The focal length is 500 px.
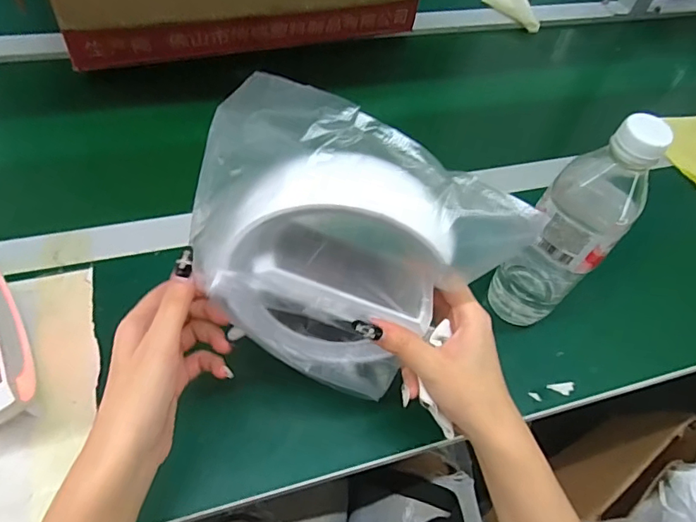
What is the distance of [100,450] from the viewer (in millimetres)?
290

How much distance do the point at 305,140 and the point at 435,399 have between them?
196mm

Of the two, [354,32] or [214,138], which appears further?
[354,32]

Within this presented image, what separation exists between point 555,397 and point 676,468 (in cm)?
68.7

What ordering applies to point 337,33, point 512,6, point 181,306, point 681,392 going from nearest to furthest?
point 181,306
point 337,33
point 512,6
point 681,392

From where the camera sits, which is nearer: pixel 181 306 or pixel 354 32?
pixel 181 306

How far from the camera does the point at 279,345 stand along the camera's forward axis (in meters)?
0.351

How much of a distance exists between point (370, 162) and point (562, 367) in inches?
12.15

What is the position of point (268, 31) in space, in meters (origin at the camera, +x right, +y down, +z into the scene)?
(-0.107, -0.307, 0.677)

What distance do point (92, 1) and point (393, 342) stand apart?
49.4 centimetres

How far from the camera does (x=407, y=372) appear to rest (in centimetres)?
36.5

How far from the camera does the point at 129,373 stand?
0.993ft

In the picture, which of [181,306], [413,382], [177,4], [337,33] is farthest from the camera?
[337,33]

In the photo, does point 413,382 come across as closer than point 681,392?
Yes

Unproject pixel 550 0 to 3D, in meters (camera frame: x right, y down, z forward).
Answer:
(0.352, -0.452, 0.878)

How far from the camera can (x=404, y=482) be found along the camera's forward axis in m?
0.572

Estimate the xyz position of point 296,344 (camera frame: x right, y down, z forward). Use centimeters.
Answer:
(-3.6, 5.8, 35.4)

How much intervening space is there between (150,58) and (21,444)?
481 mm

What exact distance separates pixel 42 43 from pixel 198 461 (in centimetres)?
61.3

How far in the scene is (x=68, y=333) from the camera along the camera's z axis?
0.441 meters

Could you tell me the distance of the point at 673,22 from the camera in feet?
2.962

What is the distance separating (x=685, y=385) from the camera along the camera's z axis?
1.264 meters

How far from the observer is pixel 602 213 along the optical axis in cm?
41.2
